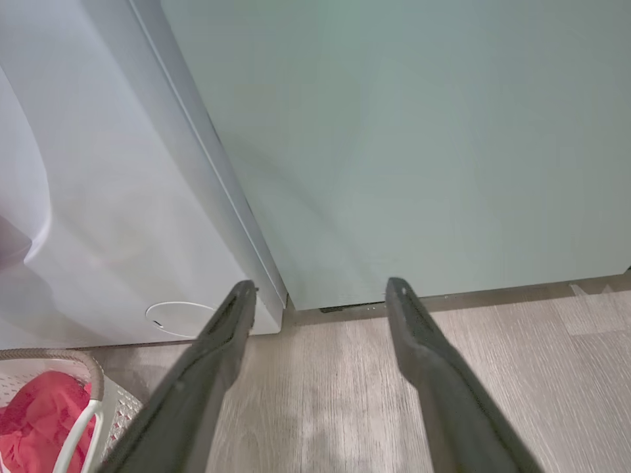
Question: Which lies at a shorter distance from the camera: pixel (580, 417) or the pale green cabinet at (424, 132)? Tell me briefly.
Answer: Pretty sure it's the pale green cabinet at (424, 132).

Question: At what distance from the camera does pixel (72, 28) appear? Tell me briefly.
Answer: Pixel (72, 28) sits about 0.169 metres away.

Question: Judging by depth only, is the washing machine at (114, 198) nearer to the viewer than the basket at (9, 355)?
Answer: yes

